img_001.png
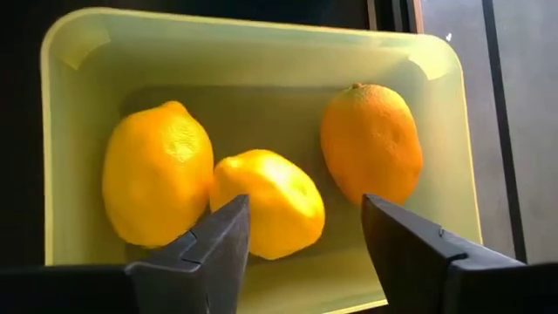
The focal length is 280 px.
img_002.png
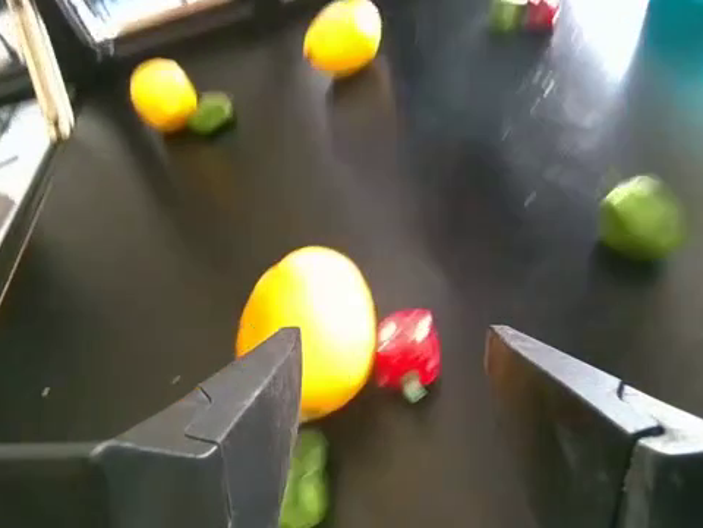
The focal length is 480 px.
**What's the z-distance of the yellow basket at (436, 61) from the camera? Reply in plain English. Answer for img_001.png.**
Looking through the camera, the yellow basket at (436, 61) is about 15.3 cm away.

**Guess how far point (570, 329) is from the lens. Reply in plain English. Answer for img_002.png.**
The camera sees point (570, 329) at a depth of 21.4 cm.

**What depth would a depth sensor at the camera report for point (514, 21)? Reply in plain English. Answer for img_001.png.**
The distance between the camera and point (514, 21) comes out to 141.6 cm.

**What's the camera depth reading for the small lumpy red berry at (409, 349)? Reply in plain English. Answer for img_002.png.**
The depth of the small lumpy red berry at (409, 349) is 20.0 cm.

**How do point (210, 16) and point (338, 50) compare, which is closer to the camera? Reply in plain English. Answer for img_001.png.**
Of point (210, 16) and point (338, 50), the one in front from the camera's view is point (338, 50).

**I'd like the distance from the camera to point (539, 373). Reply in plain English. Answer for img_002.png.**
The photo places point (539, 373) at a depth of 8.0 cm.

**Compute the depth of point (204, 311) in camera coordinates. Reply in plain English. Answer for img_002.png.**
From the lens, point (204, 311) is about 27.2 cm away.

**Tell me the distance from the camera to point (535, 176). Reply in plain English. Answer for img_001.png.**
The photo places point (535, 176) at a depth of 134.8 cm.

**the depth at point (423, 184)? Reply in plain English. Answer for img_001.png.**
Point (423, 184) lies at roughly 16.8 cm from the camera.

